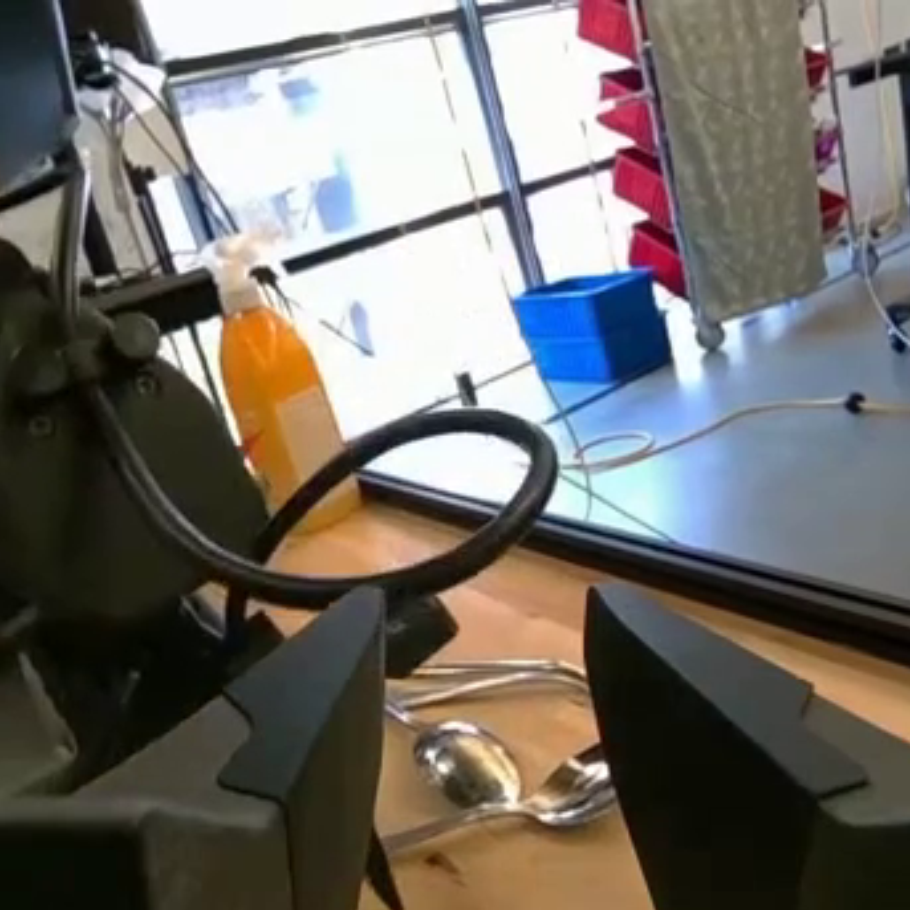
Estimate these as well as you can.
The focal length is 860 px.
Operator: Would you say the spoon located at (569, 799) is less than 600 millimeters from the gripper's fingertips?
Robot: Yes
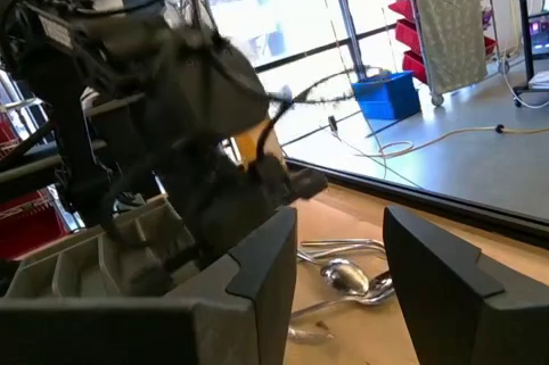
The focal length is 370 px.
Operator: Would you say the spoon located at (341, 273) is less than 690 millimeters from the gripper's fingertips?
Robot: Yes
